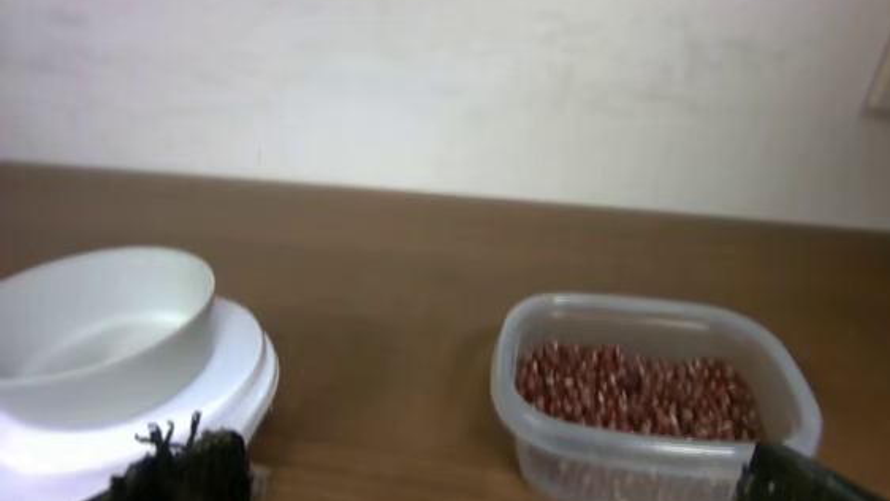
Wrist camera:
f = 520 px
Quick one: fingertip distance to the bowl at (106,308), in mm? No need to be exact. Tell me briefly.
I estimate 334 millimeters.

What side-to-side motion aligns the claw with the scale at (60,463), in mm? No need to be exact. Tell me briefly.
214 millimeters to the left, roughly.

how much up/down does the arm need to go, in the gripper's own frame, to face the scale at (60,463) straight on
I need it in mm. No need to be exact. Tell me briefly.
Around 115 millimeters down, I think.

fingertips to the scale at (60,463), forward component along the approach axis only, in mm? No need to be exact. Tell me briefly.
113 millimeters in the pointing direction.

